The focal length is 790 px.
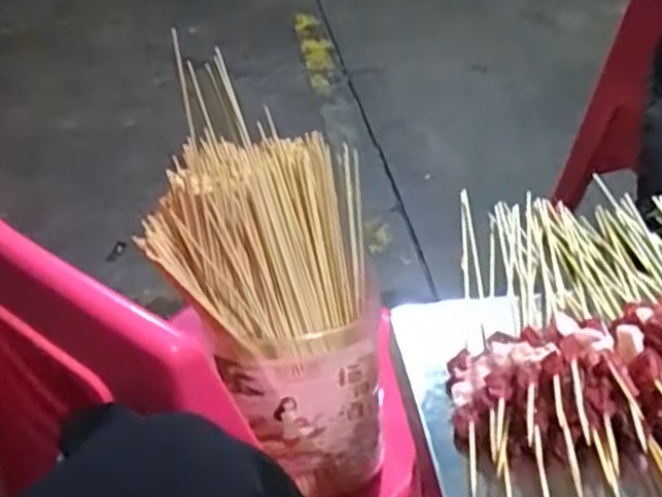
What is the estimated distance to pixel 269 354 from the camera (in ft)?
1.962

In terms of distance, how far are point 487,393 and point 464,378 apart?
0.093 ft

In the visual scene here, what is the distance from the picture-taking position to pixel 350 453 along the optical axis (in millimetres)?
679

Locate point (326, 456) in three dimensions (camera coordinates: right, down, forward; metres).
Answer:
(-0.004, 0.177, 0.667)

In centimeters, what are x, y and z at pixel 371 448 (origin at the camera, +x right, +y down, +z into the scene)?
(3.5, 17.4, 68.1)

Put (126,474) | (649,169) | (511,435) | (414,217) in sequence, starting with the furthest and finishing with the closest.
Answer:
(414,217) > (649,169) > (511,435) > (126,474)

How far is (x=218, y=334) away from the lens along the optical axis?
2.013 ft

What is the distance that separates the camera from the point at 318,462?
671 mm

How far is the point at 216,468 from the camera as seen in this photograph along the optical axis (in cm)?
38.8

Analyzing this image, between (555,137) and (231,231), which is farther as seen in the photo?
(555,137)

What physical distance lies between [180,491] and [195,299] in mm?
197

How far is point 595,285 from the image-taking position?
573 mm

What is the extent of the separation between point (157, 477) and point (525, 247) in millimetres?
330

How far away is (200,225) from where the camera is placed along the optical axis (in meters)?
0.590

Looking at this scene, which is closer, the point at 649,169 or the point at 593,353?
the point at 593,353

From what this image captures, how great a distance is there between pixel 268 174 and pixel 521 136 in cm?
129.8

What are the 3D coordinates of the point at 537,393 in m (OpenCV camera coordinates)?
(0.120, 0.085, 0.455)

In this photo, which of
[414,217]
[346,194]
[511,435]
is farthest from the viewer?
[414,217]

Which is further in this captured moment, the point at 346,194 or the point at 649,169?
the point at 649,169

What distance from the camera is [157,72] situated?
1798 mm

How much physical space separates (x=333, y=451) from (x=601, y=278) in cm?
26.2

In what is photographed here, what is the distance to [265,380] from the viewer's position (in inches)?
23.99

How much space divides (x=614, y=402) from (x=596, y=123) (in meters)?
0.952
